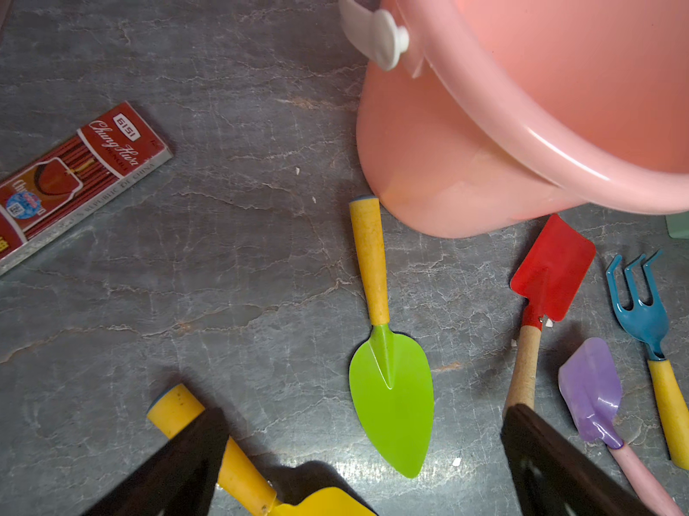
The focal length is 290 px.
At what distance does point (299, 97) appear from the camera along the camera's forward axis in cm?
27.9

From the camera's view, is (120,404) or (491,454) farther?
(491,454)

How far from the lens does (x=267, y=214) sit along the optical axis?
25.7cm

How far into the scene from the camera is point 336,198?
0.884 feet

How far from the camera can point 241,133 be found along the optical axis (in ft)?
0.87

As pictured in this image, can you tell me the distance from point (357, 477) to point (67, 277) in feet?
0.86

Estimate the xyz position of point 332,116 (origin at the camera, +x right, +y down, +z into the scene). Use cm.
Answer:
(-1.1, -12.8, 28.1)

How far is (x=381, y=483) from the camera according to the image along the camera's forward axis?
9.40 inches

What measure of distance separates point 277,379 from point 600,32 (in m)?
0.34

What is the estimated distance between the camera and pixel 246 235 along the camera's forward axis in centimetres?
25.1

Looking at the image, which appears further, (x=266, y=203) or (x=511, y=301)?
(x=511, y=301)

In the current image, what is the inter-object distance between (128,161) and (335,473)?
10.92 inches

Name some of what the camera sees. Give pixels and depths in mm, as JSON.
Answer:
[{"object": "green trowel", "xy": [391, 394], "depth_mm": 247}, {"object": "bucket", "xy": [447, 179], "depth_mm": 158}]

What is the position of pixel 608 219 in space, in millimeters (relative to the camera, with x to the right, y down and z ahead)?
(314, -43, 323)

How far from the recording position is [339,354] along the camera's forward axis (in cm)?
24.8

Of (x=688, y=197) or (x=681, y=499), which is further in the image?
(x=681, y=499)

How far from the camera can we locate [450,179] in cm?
15.7

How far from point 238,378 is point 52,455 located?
0.12 metres
